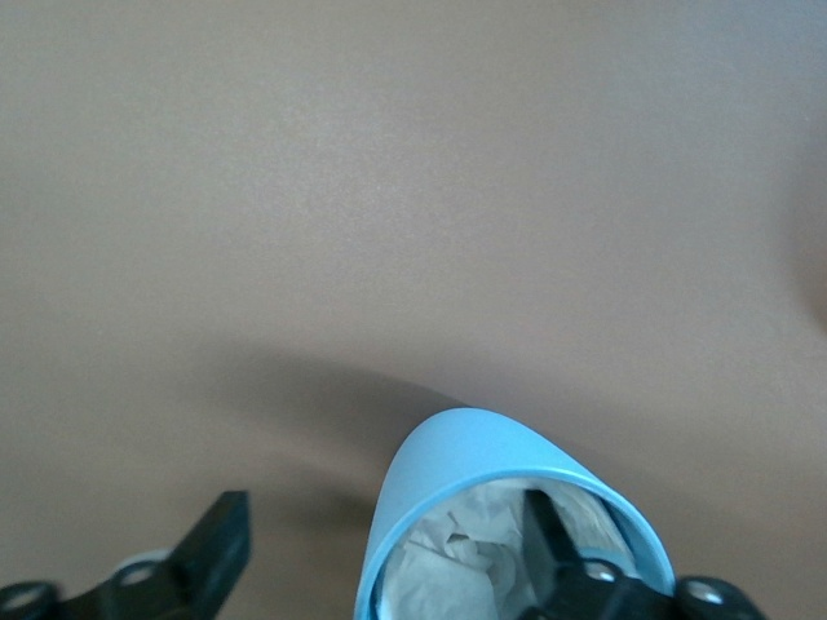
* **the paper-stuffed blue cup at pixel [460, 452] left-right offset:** Right 2.4 centimetres.
